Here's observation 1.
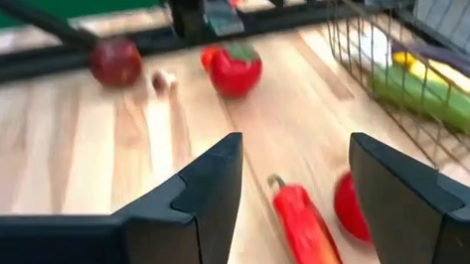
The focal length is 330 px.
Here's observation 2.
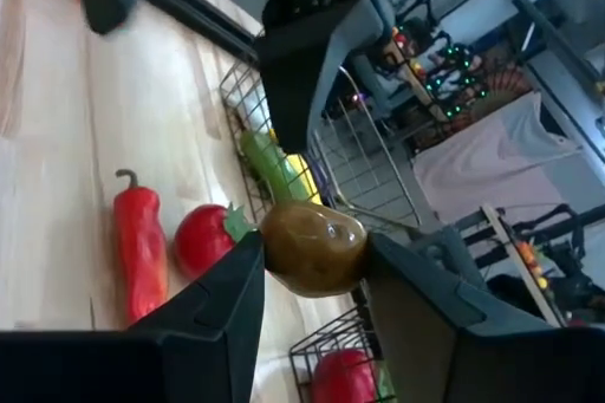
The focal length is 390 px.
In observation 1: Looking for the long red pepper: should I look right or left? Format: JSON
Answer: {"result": "right"}
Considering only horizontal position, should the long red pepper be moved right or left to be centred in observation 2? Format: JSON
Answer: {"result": "right"}
